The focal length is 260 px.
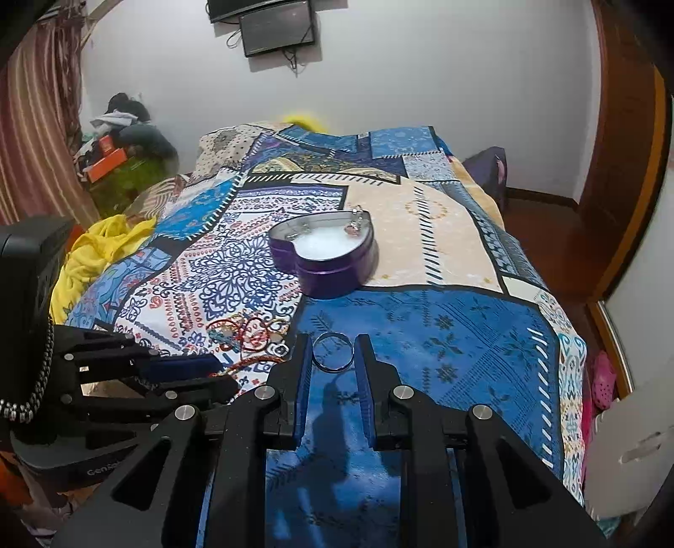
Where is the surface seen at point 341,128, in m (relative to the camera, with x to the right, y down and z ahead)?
(0.079, -0.875, 1.337)

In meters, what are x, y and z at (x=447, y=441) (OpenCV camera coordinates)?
(0.036, 0.049, 0.061)

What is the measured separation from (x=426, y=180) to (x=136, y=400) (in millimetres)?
636

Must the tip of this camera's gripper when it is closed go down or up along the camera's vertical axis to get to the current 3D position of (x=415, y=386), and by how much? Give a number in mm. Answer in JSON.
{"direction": "down", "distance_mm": 26}

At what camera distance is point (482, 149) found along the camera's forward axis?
1.266 m

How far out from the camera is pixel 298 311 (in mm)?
202

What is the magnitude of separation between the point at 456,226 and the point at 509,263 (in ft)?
0.253

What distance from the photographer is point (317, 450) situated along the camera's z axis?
0.120 m

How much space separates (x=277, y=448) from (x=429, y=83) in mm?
1607

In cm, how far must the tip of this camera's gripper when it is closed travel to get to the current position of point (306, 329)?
6.0

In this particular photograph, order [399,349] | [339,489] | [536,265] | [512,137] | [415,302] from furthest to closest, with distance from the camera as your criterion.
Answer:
1. [512,137]
2. [536,265]
3. [415,302]
4. [399,349]
5. [339,489]

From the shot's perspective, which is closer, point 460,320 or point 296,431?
point 296,431

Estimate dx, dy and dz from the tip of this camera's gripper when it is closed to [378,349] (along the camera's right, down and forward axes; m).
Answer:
(0.031, 0.009, 0.030)

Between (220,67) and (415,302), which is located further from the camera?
(220,67)

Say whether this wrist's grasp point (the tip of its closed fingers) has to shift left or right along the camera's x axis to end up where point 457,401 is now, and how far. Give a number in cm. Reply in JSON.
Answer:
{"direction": "right", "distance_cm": 7.2}

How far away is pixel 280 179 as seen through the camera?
14.80 inches

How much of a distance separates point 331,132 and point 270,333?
1.478 m

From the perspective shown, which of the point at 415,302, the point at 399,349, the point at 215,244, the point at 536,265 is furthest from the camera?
the point at 536,265

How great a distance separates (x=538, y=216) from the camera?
130.3 cm

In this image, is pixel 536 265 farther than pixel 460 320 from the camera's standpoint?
Yes

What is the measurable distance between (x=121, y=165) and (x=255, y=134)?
47.89 inches

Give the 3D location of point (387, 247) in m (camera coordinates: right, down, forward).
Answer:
(0.059, -0.031, 0.254)

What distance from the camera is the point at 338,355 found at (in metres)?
0.165

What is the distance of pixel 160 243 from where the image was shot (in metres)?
0.276

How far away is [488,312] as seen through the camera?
0.168 meters

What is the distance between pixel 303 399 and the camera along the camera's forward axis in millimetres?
80

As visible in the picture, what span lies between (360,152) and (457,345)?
27.74 inches
